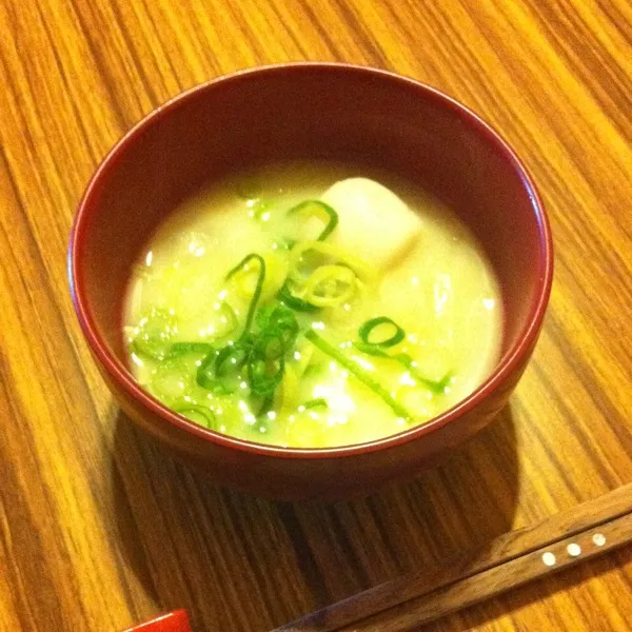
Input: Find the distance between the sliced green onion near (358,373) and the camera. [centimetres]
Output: 29.8 cm
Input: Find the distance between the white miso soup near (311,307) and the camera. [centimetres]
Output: 30.7 cm
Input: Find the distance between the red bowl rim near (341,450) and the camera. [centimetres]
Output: 25.0 cm
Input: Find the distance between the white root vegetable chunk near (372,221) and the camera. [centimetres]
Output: 31.4 cm
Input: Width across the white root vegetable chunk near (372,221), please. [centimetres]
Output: 2.6 cm
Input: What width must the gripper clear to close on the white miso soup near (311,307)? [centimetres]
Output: 9.5 cm
